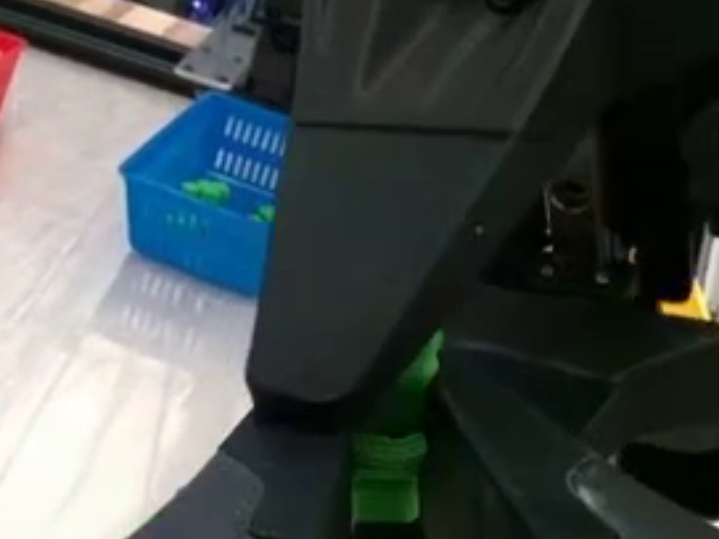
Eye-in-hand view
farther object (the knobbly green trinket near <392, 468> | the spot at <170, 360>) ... The spot at <170, 360>.
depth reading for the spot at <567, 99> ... 118 millimeters.
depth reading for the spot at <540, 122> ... 115 millimeters.
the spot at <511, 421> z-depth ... 85 millimeters.
